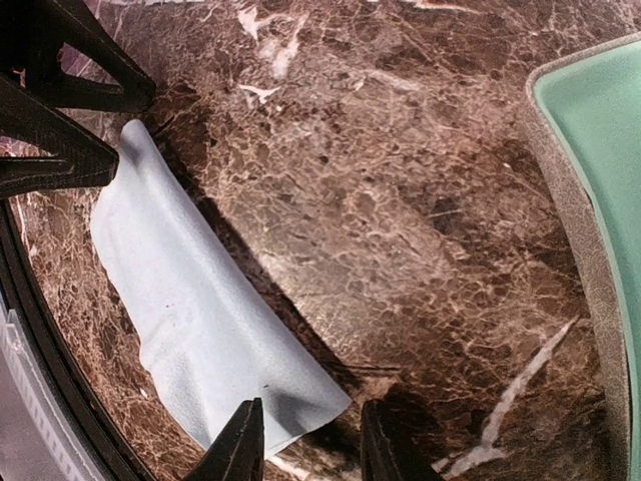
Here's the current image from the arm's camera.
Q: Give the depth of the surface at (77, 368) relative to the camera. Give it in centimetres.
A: Around 16.3 cm.
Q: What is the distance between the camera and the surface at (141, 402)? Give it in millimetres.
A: Around 138 mm.
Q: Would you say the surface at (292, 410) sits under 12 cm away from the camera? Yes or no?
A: Yes.
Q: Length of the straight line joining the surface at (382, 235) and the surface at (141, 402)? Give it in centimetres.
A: Around 13.4 cm.
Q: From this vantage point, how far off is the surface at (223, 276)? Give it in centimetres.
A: Around 10.6 cm.
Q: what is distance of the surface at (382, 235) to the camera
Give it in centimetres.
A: Around 9.6 cm.
